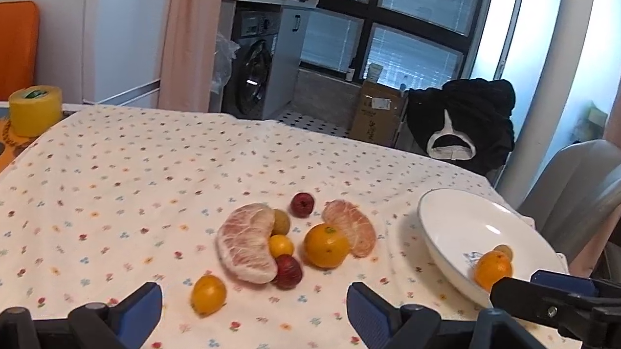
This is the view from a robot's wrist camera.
If the yellow tape roll were shoved sideways into the small yellow fruit near (279, 245), which side of the yellow tape roll would take the hit, left or right, as the camera sees it?

Right.

If a plate must go to the right of both the yellow tape roll and the orange near (326, 247) in the image, which one must it go beside, the orange near (326, 247) or the yellow tape roll?

The orange.

If pixel rows were numbered from the bottom of the photo upward, which of the small yellow fruit near (279, 245) or the yellow tape roll would sit on a lower-numbered row?

The small yellow fruit.

If a horizontal line swept down the image from its top edge, which would it touch first, the small yellow fruit near (279, 245) or the yellow tape roll?

The yellow tape roll.

